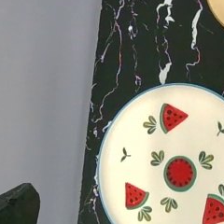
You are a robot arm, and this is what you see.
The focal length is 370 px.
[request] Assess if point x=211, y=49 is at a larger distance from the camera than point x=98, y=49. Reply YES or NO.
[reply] NO
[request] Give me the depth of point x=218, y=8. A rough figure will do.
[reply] 40cm
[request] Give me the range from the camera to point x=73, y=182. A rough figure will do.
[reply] 52cm
